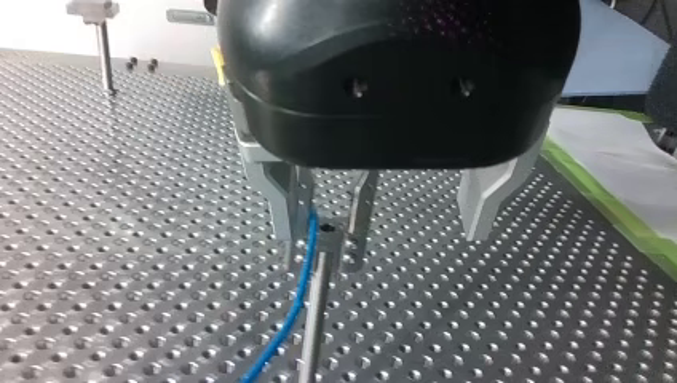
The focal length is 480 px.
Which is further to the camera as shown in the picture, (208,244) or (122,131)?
(122,131)

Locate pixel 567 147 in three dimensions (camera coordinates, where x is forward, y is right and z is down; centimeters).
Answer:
(68.5, 31.4, -8.3)

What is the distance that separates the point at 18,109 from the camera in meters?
0.534

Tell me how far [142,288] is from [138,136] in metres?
0.250

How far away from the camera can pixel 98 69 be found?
0.683 m

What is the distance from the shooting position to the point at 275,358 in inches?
11.33

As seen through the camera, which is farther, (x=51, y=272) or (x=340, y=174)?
(x=340, y=174)

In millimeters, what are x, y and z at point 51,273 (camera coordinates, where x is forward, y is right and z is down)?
(323, -194, 44)

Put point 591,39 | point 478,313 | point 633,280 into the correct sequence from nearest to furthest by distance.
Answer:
1. point 478,313
2. point 633,280
3. point 591,39

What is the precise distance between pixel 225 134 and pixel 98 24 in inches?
8.46

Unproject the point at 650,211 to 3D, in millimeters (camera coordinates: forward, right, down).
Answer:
(537, 338, 5)

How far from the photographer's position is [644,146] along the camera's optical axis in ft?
2.440

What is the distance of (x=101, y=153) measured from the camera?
47.2 centimetres

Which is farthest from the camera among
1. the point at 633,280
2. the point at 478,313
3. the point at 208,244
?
the point at 633,280

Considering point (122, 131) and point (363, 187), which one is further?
point (122, 131)

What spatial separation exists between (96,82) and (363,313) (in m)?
0.516

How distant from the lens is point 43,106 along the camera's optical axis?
1.801 feet

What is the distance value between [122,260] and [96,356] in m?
0.084

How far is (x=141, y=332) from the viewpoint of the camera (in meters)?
0.296

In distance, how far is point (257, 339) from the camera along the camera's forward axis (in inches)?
11.85

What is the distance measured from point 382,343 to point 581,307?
0.168m

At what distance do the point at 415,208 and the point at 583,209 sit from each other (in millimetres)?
190

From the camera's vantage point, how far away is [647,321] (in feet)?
1.202
